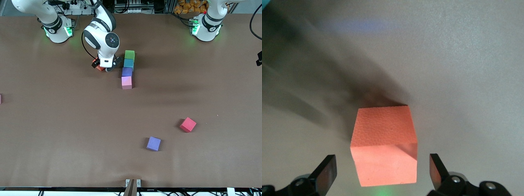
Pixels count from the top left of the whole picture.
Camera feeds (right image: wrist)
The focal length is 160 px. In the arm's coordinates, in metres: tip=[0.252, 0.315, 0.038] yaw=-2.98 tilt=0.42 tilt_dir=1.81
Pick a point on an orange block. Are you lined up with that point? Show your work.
Orange block: at (384, 145)
Spot straight below the gripper: (383, 156)
Error right in the picture ~ 0.003 m
Error up in the picture ~ 0.034 m
Picture right, in the arm's axes = (cos(yaw), sin(yaw)) = (cos(-2.98), sin(-2.98)) = (-0.987, -0.161)
Picture up, in the arm's axes = (-sin(yaw), cos(yaw)) = (0.161, -0.987)
Move = error right * picture right + error up * picture up = 0.003 * (-0.987, -0.161) + 0.034 * (0.161, -0.987) = (0.003, -0.034) m
New position = tip + move = (0.252, 0.315) + (0.003, -0.034) = (0.255, 0.281) m
Distance to move = sqrt(0.003**2 + (-0.034)**2) = 0.034 m
Lined up (within 0.02 m)? 0.034 >= 0.02, so no
